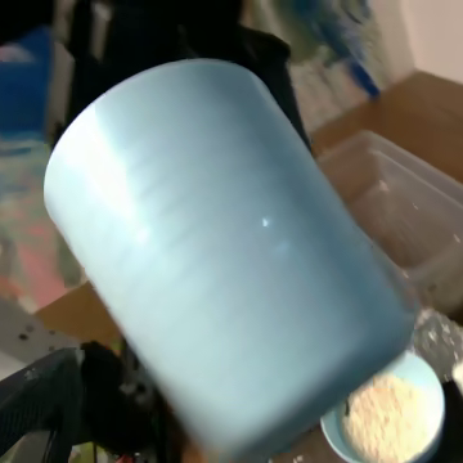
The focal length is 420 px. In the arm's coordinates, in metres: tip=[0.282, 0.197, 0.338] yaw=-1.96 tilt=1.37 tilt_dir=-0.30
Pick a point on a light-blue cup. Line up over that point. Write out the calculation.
Light-blue cup: at (260, 308)
Where the gripper would land: (286, 382)
Error right in the image ~ 0.003 m
Error up in the image ~ 0.005 m
Image right, in the arm's axes = (cos(yaw), sin(yaw)) = (cos(-1.96), sin(-1.96)) = (-0.379, -0.925)
Image up, in the arm's axes = (-sin(yaw), cos(yaw)) = (0.925, -0.379)
Move = error right * image right + error up * image up = 0.003 * (-0.379, -0.925) + 0.005 * (0.925, -0.379) = (0.003, -0.005) m
New position = tip + move = (0.282, 0.197) + (0.003, -0.005) = (0.285, 0.192) m
Length of the move = sqrt(0.003**2 + (-0.005)**2) = 0.006 m
Lined up before the move (within 0.02 m)? 0.006 < 0.02, so yes
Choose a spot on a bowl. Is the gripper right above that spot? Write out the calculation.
Bowl: at (409, 367)
Where the gripper would land: (286, 382)
Error right in the image ~ -0.008 m (measured parallel to the ground, though from here the point appears right of the landing spot)
Error up in the image ~ 0.194 m
Image right, in the arm's axes = (cos(yaw), sin(yaw)) = (cos(-1.96), sin(-1.96)) = (-0.379, -0.925)
Image up, in the arm's axes = (-sin(yaw), cos(yaw)) = (0.925, -0.379)
Move = error right * image right + error up * image up = -0.008 * (-0.379, -0.925) + 0.194 * (0.925, -0.379) = (0.182, -0.066) m
New position = tip + move = (0.282, 0.197) + (0.182, -0.066) = (0.464, 0.131) m
Length of the move = sqrt(0.182**2 + (-0.066)**2) = 0.194 m
Lined up (within 0.02 m)? 0.194 >= 0.02, so no
